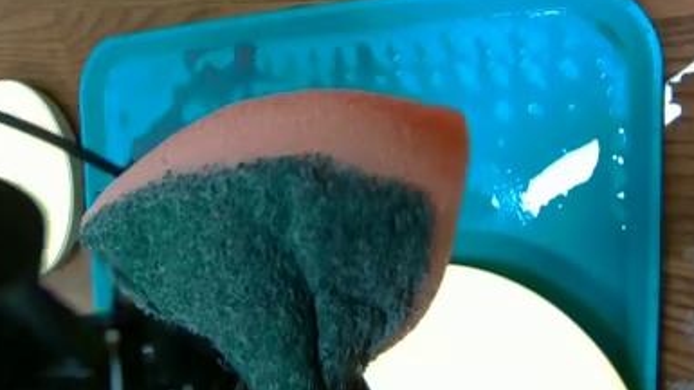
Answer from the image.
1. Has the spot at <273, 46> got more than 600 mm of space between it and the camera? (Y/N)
N
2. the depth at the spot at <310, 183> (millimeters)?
77
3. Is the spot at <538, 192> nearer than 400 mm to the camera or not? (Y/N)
Y
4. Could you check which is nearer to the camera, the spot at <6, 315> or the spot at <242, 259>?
spot at <242, 259>
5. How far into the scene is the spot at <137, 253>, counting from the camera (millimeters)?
82
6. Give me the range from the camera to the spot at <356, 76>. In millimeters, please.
352
